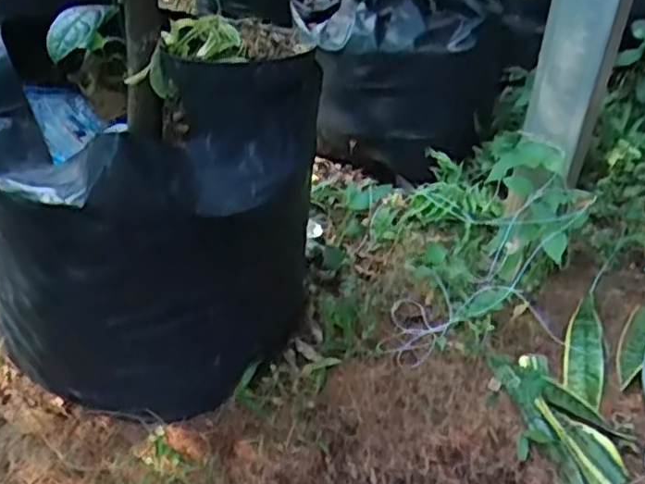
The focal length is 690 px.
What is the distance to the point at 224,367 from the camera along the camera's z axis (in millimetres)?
701

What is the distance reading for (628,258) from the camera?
0.937 meters

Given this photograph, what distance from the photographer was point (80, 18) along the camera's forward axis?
66.8 cm

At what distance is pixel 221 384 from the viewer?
27.95 inches

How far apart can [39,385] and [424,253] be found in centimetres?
50.1

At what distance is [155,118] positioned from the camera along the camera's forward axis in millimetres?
670

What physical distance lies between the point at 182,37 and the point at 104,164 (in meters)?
0.192

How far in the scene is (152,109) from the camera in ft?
2.192

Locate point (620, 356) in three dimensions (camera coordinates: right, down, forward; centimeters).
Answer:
(34.4, 13.3, 79.4)

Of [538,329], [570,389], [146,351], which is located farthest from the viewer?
[538,329]

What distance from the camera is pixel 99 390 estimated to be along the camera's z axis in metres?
0.704

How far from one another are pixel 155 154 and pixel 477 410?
42.0 centimetres

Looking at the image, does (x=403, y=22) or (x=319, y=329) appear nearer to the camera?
(x=319, y=329)

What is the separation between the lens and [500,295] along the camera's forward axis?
0.816m

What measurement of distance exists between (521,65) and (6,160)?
2.817 feet

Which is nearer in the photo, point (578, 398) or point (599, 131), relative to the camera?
point (578, 398)

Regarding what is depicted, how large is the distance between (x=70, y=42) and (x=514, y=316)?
59.1 cm

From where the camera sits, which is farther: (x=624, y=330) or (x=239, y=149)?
(x=624, y=330)

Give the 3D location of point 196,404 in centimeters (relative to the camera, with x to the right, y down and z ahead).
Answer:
(-13.1, 17.0, 70.9)

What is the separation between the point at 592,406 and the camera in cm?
72.9

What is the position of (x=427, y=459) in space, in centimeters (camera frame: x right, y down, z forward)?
(10.4, 21.5, 67.3)

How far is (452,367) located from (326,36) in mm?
568

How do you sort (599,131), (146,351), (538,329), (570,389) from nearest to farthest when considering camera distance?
1. (146,351)
2. (570,389)
3. (538,329)
4. (599,131)
